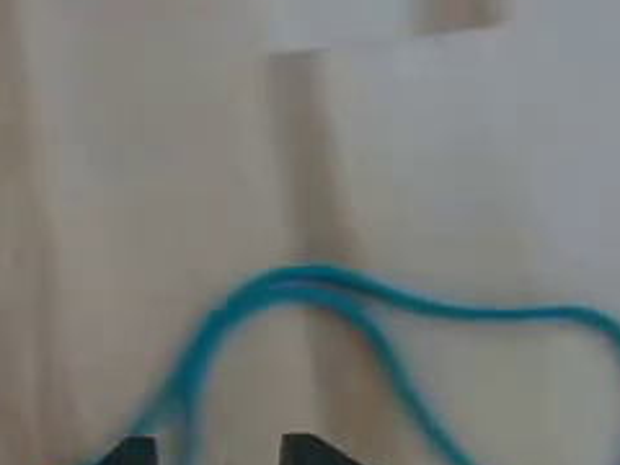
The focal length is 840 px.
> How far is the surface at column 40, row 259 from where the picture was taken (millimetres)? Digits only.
144
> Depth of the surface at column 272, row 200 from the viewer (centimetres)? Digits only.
15.4
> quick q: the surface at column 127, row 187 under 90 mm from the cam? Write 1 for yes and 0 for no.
0
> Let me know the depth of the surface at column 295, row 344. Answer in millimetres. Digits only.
152
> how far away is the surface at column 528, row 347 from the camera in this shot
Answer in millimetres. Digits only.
161
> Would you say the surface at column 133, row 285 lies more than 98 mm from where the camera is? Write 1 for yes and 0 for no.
1
